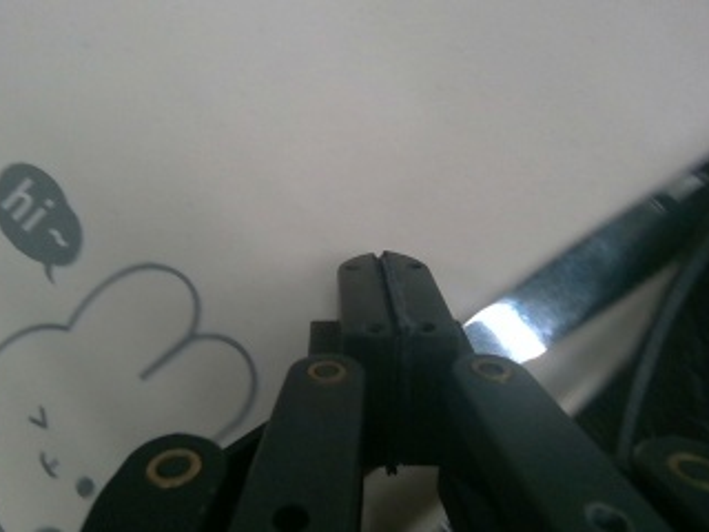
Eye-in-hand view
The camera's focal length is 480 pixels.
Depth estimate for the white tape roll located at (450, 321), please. There isn't a white tape roll in this view.
Point to a shiny metal strip, then give the depth in centimeters. (619, 256), 11.5 centimetres
Check whether the distance from the camera to the spot at pixel (224, 420) exceeds 5 centimetres. yes
I'd like the distance from the camera to the spot at pixel (278, 488). 5.0 centimetres
